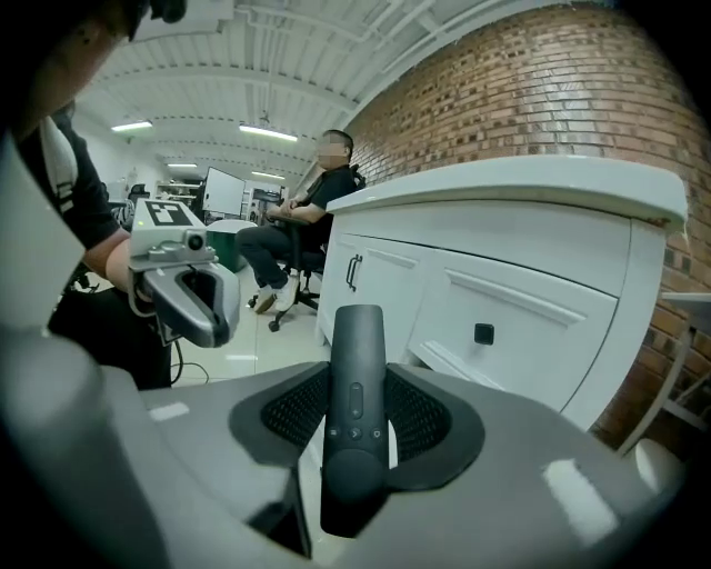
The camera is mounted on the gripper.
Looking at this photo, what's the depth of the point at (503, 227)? Its depth is about 19.0 centimeters.
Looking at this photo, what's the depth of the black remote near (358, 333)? Its depth is about 10.7 centimeters.
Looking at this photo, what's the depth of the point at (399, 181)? Its depth is about 35.0 centimeters.
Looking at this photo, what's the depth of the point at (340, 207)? Its depth is about 65.7 centimeters.
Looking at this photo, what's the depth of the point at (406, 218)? Its depth is about 38.3 centimeters.
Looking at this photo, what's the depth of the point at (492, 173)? Its depth is about 17.1 centimeters.
